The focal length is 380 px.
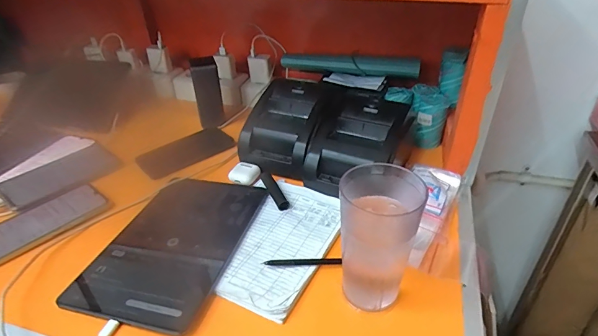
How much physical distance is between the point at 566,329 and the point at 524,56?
2.231ft

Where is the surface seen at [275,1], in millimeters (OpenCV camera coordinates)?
(-53, -368, 849)

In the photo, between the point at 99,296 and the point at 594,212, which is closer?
the point at 99,296

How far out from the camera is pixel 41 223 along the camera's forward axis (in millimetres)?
524

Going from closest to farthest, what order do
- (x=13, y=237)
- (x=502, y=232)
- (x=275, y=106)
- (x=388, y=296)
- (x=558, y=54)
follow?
(x=388, y=296)
(x=13, y=237)
(x=275, y=106)
(x=558, y=54)
(x=502, y=232)

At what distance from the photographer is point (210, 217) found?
1.765 feet

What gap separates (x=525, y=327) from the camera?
3.283 ft

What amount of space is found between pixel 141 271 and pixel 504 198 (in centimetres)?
84.2

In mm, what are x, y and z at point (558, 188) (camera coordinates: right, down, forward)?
(593, 46, 878)

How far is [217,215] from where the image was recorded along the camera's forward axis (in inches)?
21.37

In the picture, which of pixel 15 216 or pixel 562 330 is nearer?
pixel 15 216

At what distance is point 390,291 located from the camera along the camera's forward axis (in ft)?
1.356

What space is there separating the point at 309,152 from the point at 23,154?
49.6cm

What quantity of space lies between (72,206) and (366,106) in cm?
46.5

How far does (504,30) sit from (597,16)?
38.2 centimetres

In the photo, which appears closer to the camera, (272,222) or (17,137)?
(272,222)

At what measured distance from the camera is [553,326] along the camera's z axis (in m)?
0.960

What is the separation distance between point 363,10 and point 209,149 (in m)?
0.449

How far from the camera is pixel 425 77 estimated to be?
0.856 m

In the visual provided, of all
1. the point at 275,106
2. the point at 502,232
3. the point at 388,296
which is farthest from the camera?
the point at 502,232

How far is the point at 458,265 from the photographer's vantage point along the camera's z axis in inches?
18.78

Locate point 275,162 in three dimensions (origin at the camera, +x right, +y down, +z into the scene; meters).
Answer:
(-0.039, -0.010, 0.626)

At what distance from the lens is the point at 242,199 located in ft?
1.895
